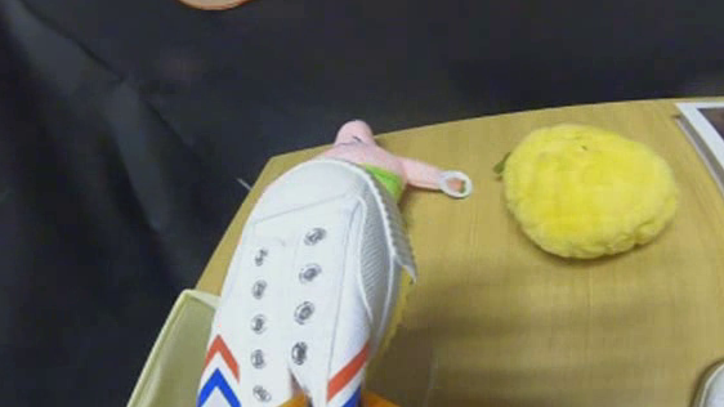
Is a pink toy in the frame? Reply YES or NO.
YES.
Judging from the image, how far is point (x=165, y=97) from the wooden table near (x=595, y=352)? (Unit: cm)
Around 86.4 centimetres.
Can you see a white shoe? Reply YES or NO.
YES.
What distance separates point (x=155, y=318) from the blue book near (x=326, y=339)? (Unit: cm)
Not found.
